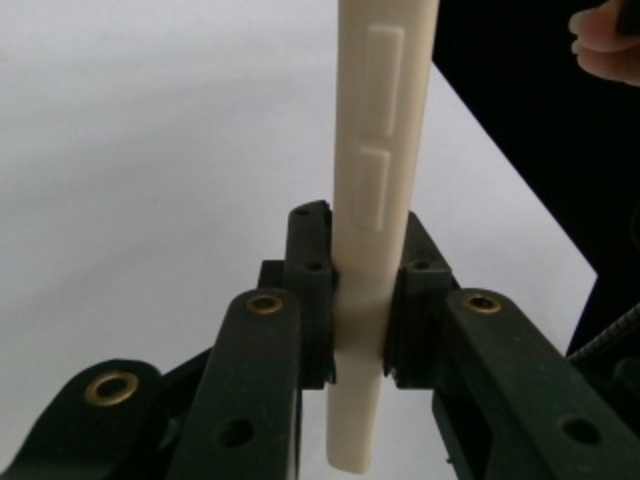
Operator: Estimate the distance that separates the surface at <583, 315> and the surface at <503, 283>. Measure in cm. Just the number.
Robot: 13.7
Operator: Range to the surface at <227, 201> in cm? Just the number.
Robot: 23.9
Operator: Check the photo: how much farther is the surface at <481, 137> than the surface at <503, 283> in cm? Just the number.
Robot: 11.0
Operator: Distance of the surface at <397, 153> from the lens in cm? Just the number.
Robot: 7.3
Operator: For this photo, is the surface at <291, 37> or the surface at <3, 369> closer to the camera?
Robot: surface at <3, 369>
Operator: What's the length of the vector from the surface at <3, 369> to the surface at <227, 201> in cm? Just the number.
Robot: 12.6
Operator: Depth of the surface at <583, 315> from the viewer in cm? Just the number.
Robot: 43.5
